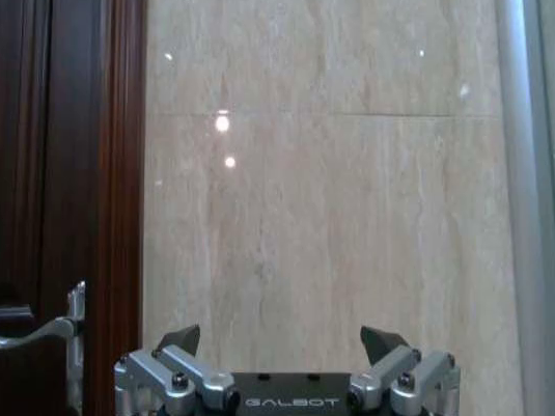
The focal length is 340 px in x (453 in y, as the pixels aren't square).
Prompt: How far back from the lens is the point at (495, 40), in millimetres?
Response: 501 mm

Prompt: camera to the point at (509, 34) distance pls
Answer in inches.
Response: 19.2 in

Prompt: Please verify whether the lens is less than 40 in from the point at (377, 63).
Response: yes

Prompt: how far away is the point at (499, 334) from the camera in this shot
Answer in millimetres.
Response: 447 mm

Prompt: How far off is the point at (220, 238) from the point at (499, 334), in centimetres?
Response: 37.8 cm

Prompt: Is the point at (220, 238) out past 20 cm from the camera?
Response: yes

